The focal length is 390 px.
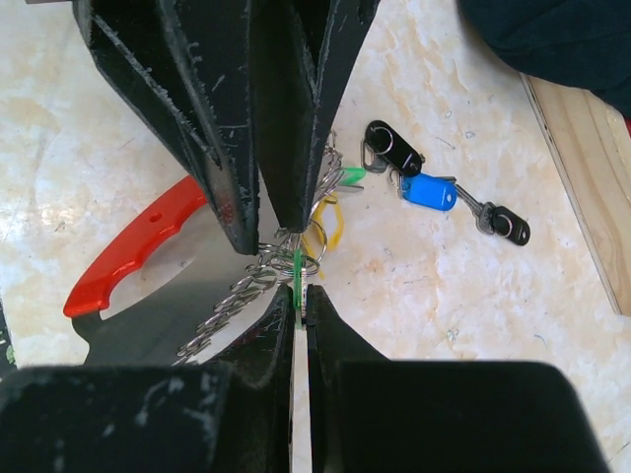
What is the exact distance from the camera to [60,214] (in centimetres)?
19.4

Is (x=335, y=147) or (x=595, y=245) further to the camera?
(x=595, y=245)

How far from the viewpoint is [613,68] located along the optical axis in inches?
10.16

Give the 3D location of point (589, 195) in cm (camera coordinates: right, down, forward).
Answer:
(23.6, -3.8, 32.9)

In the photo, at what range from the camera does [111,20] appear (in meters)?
0.095

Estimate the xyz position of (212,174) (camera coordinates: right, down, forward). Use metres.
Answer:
(-0.032, -0.020, 0.118)

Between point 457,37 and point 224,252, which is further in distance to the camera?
point 457,37

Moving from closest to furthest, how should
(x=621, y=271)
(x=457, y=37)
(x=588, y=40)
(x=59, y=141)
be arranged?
(x=59, y=141), (x=588, y=40), (x=457, y=37), (x=621, y=271)

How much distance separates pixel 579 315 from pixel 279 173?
353 mm

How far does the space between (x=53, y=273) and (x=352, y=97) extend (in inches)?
7.99

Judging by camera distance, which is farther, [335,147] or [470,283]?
[470,283]

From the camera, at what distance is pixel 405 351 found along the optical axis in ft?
0.911

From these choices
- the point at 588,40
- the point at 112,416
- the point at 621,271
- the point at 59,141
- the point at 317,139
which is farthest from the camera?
the point at 621,271

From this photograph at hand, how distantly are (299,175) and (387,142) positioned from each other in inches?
6.09

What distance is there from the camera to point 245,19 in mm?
78

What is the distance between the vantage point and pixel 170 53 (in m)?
0.103

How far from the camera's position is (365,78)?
0.854 feet

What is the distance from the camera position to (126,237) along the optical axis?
18.6 centimetres

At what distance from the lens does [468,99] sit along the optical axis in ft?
0.972

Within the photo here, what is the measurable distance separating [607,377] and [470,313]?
195 millimetres

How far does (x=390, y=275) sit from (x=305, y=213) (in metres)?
0.155

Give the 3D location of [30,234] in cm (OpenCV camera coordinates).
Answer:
(-14.1, -0.3, 18.9)

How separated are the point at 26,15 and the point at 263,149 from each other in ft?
0.510
